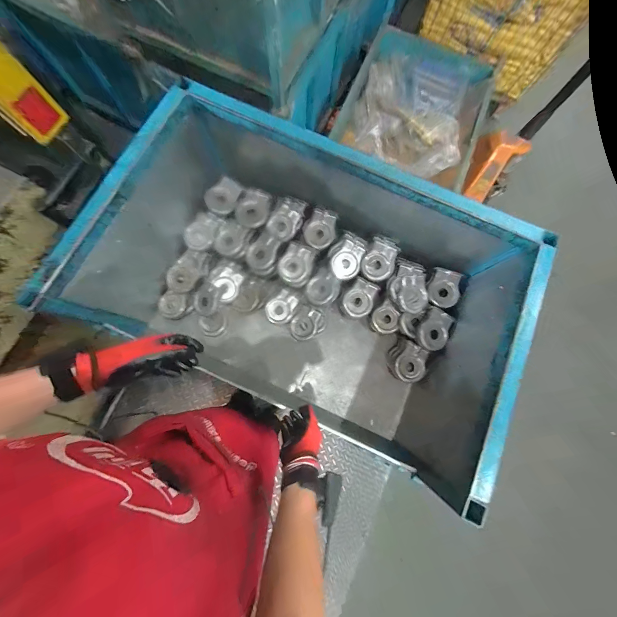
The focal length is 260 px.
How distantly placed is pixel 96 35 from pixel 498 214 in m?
1.77

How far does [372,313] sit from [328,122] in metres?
1.59

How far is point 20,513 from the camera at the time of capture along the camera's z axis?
0.517 feet

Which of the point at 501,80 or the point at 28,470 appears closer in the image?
the point at 28,470

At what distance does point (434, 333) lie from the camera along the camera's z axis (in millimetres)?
808

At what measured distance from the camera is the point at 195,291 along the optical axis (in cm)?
87.9

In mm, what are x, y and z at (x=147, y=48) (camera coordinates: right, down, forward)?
(-643, -1037, 1057)

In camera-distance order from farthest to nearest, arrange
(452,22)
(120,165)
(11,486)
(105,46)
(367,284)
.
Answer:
(452,22) > (105,46) > (367,284) > (120,165) > (11,486)

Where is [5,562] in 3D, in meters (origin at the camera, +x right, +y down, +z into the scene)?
(-0.157, 0.132, 0.137)

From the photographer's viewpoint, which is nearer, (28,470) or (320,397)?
(28,470)

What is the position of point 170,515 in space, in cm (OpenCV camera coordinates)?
(-10.8, 16.3, 20.8)

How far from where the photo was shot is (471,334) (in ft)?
2.48

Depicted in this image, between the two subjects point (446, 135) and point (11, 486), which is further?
point (446, 135)

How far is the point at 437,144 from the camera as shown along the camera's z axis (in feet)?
4.43

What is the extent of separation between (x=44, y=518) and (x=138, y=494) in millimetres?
57

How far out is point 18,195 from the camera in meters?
0.51

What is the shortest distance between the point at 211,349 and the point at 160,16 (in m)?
1.15

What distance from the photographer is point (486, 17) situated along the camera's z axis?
1367 millimetres

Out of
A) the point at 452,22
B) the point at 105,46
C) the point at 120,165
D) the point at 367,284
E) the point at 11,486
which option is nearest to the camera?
the point at 11,486

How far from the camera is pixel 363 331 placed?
0.91m

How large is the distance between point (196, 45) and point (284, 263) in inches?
34.56

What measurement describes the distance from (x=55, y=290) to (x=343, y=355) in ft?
2.49

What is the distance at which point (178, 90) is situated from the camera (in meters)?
0.62
